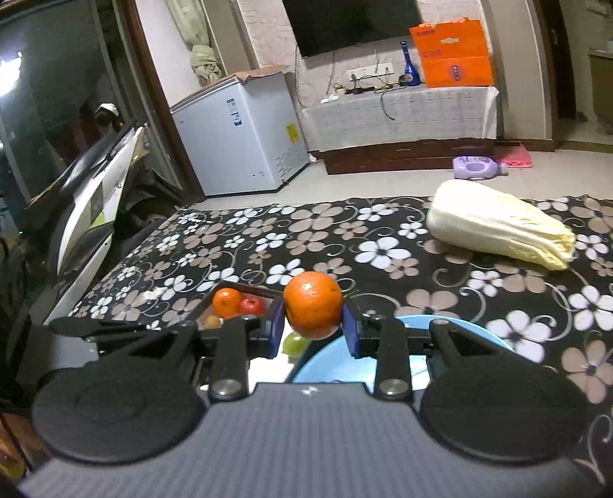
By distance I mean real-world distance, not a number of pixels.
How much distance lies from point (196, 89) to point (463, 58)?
2.182m

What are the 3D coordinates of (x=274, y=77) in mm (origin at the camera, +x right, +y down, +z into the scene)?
(-273, -1183, 1882)

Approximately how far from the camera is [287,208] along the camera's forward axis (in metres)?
0.611

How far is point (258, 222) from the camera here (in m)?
0.593

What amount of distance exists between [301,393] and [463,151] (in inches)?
68.81

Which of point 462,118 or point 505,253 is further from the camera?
point 462,118

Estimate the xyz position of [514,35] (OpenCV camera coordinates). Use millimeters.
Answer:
(1313, -1293, 1123)

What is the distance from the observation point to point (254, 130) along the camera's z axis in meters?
1.777

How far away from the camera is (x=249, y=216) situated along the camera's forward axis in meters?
0.637

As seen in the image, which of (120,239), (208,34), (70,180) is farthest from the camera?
(208,34)

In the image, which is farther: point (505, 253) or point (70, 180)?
point (70, 180)

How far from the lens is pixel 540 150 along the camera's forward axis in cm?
146.0

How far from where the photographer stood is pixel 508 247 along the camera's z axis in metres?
0.279

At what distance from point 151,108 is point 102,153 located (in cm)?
132.8

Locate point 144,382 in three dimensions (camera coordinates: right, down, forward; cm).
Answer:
(-3.8, 3.4, 5.1)

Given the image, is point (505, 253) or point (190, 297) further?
point (190, 297)

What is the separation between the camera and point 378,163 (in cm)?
179.1

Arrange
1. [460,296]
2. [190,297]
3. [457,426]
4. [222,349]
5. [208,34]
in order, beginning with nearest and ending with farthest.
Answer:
1. [457,426]
2. [222,349]
3. [460,296]
4. [190,297]
5. [208,34]

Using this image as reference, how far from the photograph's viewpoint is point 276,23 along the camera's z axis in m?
1.795

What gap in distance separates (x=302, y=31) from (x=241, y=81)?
27.14 inches

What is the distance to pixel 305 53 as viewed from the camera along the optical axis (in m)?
1.861

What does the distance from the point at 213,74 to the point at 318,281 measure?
2.663 metres

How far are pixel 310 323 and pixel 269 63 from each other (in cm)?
245.1
